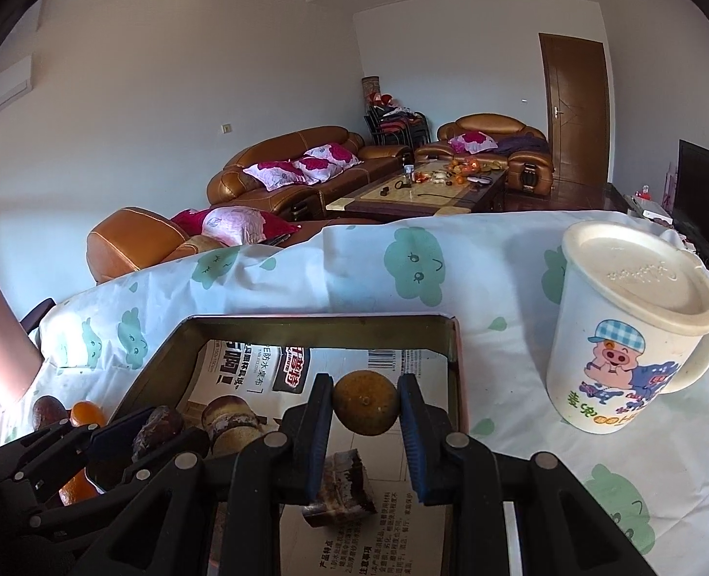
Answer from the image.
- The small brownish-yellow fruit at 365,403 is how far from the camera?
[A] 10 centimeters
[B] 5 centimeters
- [A]
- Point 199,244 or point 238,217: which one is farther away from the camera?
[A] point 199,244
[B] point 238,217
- [B]
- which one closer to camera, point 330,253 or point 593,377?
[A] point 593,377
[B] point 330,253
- [A]
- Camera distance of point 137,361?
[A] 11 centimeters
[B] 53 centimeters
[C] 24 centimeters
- [C]
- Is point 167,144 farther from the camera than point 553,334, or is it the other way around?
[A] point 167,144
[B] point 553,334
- [A]
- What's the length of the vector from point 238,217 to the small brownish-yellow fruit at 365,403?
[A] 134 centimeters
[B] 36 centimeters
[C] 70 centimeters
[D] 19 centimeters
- [A]
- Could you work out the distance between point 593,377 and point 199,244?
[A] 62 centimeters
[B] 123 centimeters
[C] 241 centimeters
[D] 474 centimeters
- [B]
